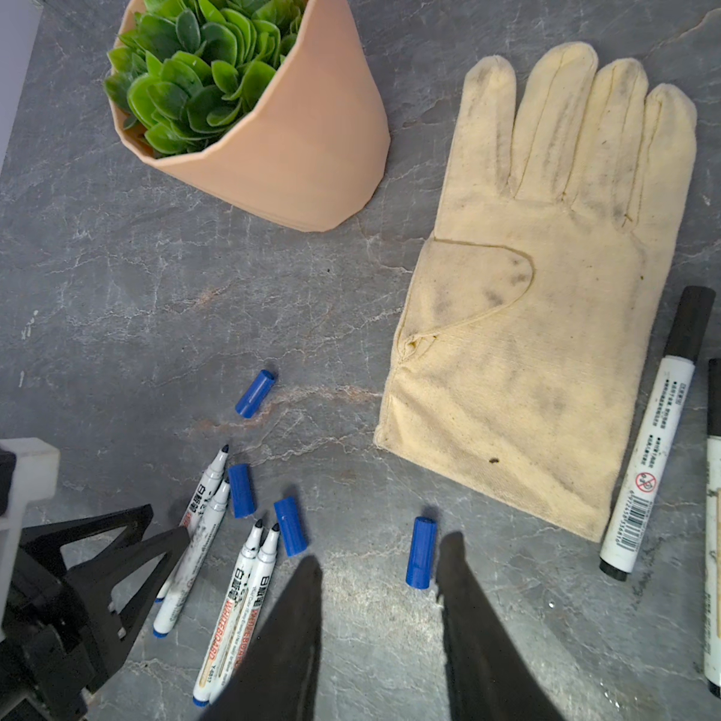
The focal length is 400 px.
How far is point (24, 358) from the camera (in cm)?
44.2
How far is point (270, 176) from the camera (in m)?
0.211
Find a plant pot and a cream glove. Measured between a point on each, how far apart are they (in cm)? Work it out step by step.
Plant pot: at (297, 156), depth ≈ 20.8 cm
Cream glove: at (540, 281), depth ≈ 22.8 cm
Gap across the image ≈ 14.4 cm
Depth gap = 22.8 − 20.8 = 2.0 cm
Distance = √(gap across the image² + depth gap²) = √(14.4² + 2.0²) = 14.5 cm
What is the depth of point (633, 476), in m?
0.193
